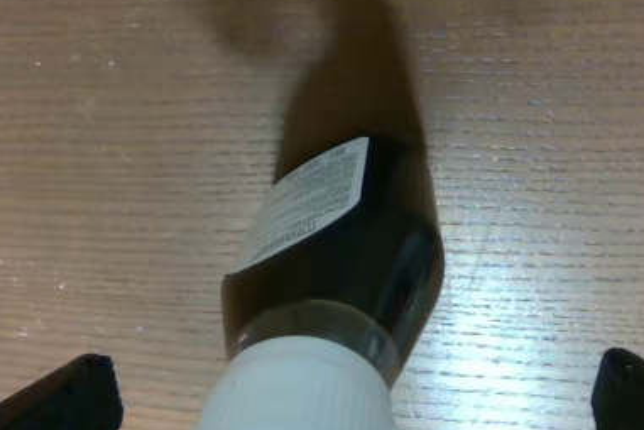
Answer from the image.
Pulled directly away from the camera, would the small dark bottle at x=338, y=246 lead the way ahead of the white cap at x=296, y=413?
yes
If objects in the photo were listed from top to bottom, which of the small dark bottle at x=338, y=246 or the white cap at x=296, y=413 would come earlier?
the small dark bottle
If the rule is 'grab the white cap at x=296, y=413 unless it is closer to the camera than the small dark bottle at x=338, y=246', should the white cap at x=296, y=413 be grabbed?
no
